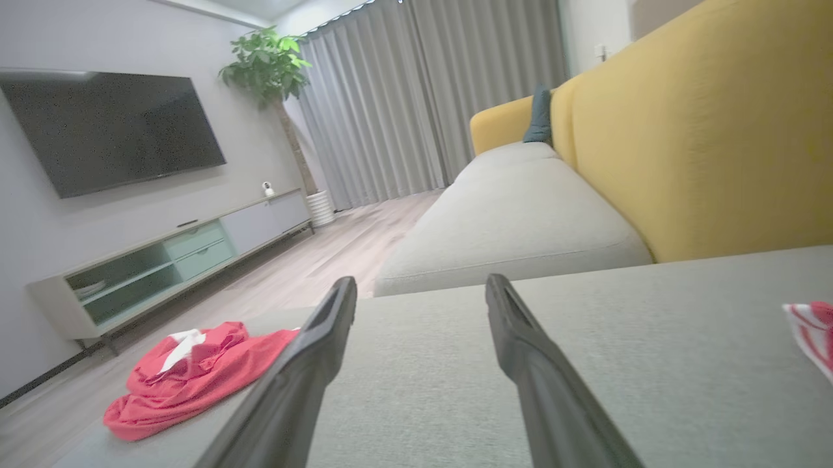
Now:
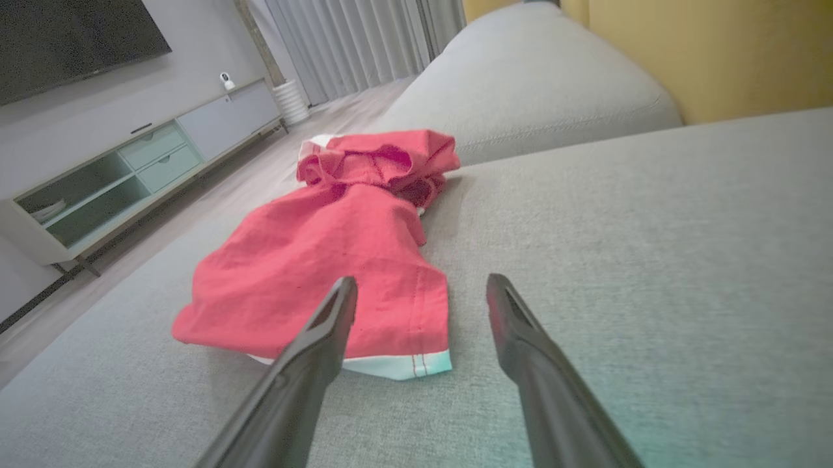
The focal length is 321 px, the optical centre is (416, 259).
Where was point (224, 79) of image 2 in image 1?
[265, 187]
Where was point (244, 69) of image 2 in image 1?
[284, 180]
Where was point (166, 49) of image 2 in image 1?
[222, 161]
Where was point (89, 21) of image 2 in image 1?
[164, 136]
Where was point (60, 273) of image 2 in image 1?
[80, 349]
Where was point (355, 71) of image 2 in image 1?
[378, 186]
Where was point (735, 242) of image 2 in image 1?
[654, 356]
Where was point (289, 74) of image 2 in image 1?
[321, 185]
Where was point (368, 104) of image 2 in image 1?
[387, 214]
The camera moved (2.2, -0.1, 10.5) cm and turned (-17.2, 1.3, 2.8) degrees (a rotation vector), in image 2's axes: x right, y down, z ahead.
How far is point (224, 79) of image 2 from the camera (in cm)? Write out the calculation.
In image 1: (265, 187)
Lens distortion: small
With the camera's turn undone = (265, 187) rotated by (17.2, -1.3, -2.8) degrees = (231, 82)
Disparity in x = 231 - 224 = 7 px, too small to triangulate
Estimated depth ~ 270.0 cm
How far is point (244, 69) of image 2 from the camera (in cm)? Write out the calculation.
In image 1: (284, 180)
Lens distortion: small
With the camera's turn undone = (284, 180) rotated by (17.2, -1.3, -2.8) degrees = (251, 73)
Disparity in x = 251 - 244 = 7 px, too small to triangulate
Estimated depth ~ 295.2 cm
